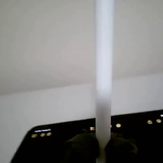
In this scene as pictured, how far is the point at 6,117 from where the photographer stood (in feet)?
0.784

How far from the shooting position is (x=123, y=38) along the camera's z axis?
0.247 meters

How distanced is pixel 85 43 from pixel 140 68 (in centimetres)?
13.7

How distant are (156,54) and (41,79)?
266 mm

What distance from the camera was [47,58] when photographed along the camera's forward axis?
27.3 centimetres

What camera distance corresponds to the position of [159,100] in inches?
7.62

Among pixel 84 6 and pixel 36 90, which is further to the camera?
pixel 36 90

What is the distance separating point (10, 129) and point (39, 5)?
234 mm

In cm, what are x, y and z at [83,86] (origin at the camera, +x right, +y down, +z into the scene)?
(0.5, 1.2, 28.2)

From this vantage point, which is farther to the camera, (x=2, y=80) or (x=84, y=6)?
(x=2, y=80)

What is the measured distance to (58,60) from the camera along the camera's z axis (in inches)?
10.68

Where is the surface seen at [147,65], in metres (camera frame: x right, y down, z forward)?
(0.148, -0.034, 0.265)

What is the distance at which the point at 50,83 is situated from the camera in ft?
0.980

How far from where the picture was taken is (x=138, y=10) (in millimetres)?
226

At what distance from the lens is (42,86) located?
0.998 ft

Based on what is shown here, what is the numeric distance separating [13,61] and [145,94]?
297 mm

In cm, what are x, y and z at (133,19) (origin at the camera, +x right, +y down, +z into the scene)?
(9.9, -11.8, 23.2)

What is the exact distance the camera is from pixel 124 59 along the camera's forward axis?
0.265 meters

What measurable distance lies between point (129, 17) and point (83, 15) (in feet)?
0.285

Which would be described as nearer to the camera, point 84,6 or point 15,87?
point 84,6

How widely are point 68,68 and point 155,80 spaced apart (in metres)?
0.190
